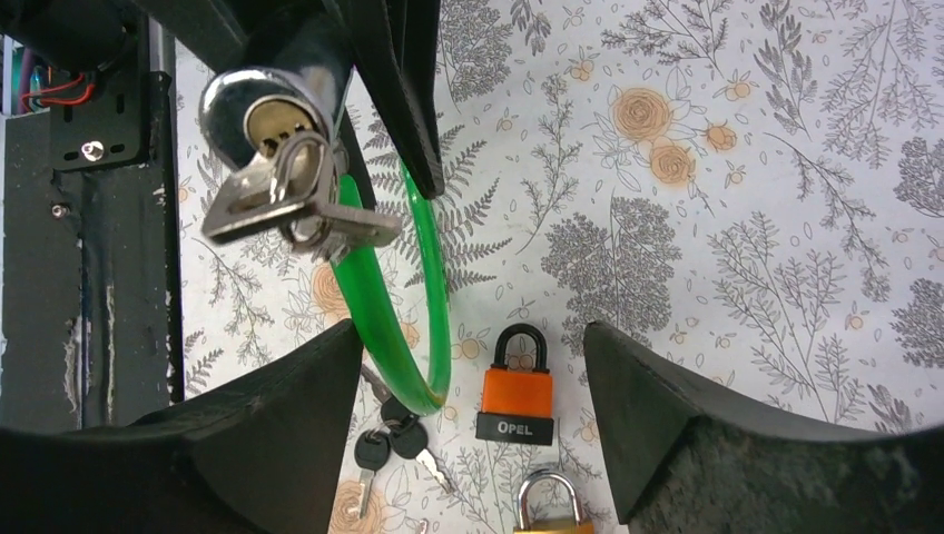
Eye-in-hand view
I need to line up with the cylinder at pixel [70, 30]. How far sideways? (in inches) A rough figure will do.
11 in left
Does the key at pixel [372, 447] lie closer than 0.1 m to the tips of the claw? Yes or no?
no
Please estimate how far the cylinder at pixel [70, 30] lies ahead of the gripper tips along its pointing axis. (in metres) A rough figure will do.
0.25 m
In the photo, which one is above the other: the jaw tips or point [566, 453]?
the jaw tips
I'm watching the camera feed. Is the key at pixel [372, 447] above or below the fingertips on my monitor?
below
